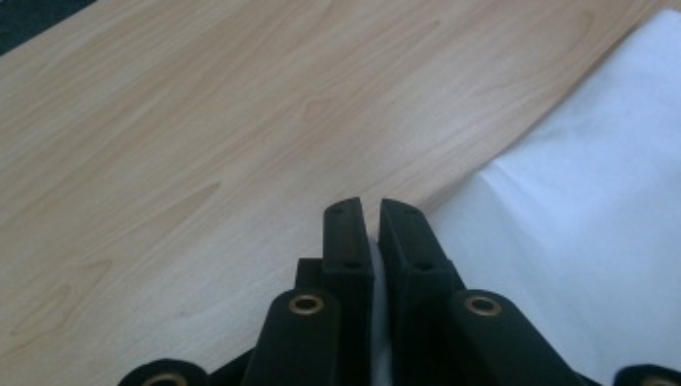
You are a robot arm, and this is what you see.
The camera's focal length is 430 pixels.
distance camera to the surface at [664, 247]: 20.8 cm
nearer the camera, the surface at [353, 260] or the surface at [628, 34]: the surface at [353, 260]
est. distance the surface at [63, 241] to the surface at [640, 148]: 32.1 cm
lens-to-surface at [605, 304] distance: 20.1 cm
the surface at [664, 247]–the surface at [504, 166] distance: 8.2 cm
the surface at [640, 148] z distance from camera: 23.1 cm
